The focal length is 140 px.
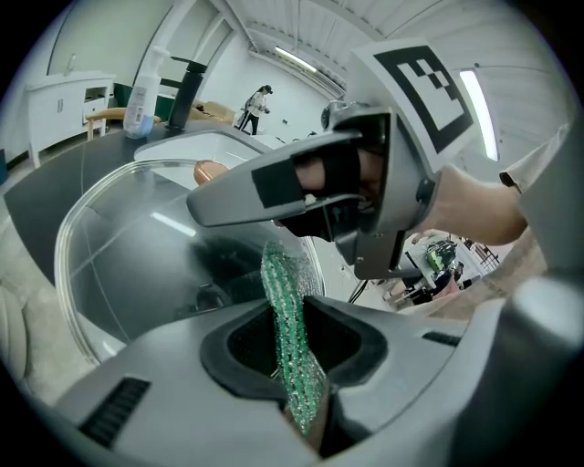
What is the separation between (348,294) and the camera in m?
1.552

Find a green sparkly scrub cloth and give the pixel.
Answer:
(292,347)

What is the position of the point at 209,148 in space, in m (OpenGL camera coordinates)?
(-0.272, 0.280, -0.388)

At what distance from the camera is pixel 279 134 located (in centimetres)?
407.0

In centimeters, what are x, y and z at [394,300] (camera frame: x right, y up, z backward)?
(180.0, -120.2, -187.1)

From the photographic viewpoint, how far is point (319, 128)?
3896 mm

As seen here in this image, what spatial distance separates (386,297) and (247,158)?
2691mm

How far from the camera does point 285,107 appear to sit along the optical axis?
353.1 centimetres

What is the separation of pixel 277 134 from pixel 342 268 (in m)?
4.531

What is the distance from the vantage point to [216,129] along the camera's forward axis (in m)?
0.423

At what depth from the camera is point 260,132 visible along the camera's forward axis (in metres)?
3.678

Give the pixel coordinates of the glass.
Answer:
(119, 264)

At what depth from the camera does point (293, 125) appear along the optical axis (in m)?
3.887

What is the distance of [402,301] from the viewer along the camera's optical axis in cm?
196.8
